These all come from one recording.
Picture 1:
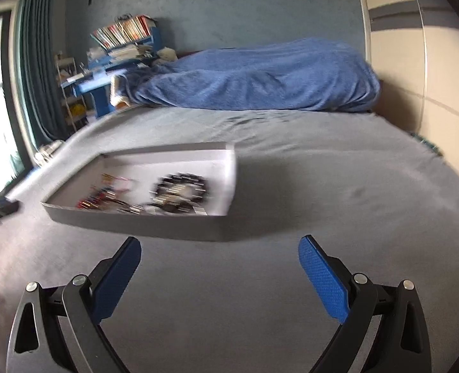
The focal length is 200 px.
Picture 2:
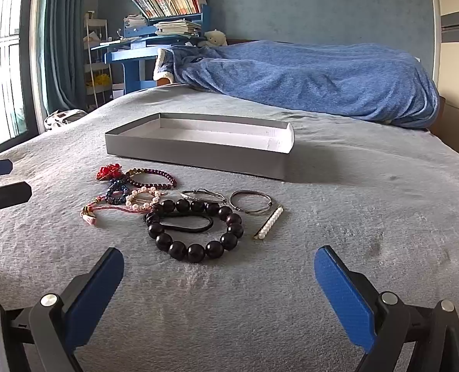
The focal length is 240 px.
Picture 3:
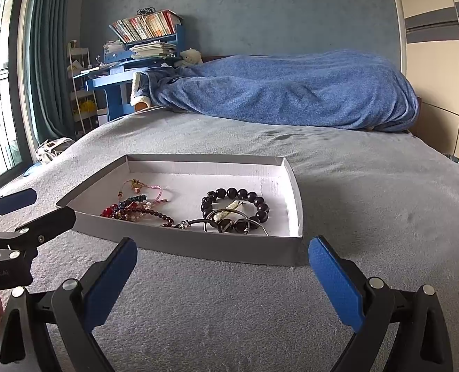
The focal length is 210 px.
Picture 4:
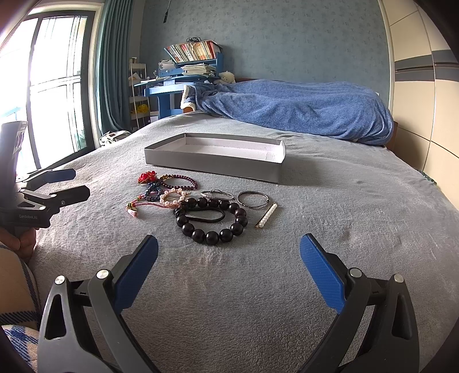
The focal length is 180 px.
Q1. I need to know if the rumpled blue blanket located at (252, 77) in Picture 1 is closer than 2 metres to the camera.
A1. yes

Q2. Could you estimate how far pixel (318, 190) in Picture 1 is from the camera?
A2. 0.266 metres

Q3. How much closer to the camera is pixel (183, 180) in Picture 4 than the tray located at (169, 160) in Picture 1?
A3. 0.049 metres

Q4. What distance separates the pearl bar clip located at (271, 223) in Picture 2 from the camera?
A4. 0.221 metres

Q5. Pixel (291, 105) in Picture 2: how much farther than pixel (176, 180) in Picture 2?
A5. 0.659 metres

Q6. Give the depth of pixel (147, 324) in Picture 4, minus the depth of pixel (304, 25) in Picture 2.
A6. -1.334 metres

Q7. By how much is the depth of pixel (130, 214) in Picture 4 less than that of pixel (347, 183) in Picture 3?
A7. 0.123 metres

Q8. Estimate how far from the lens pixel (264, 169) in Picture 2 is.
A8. 0.304 metres

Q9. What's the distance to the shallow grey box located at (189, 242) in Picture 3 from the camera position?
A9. 0.188 metres

